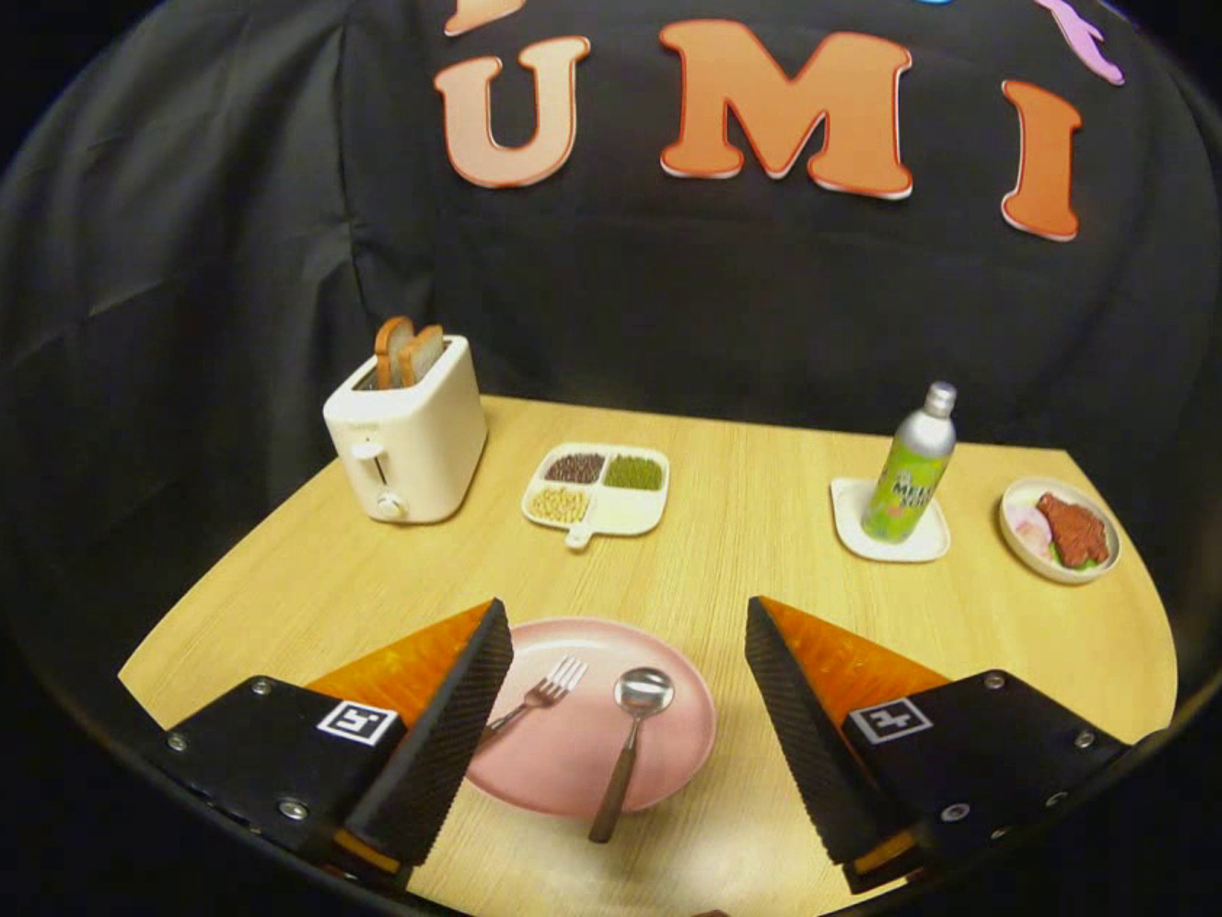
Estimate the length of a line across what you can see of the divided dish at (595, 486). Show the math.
Actual span ≈ 16.2 cm
Edges: (525, 491), (665, 502)
Span in pixels = √((665 - 525)² + (502 - 491)²) = 140 px
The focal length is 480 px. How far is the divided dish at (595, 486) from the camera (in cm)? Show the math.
Depth = focal length · actual span / span in pixels = 480 · 16.2 / 140 = 55.5 cm
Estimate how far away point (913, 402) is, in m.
0.677
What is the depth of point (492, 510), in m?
0.523
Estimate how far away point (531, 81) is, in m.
0.555
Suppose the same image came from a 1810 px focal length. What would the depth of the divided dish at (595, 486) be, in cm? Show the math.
Depth = focal length · actual span / span in pixels = 1810 · 16.2 / 140 = 209.4 cm
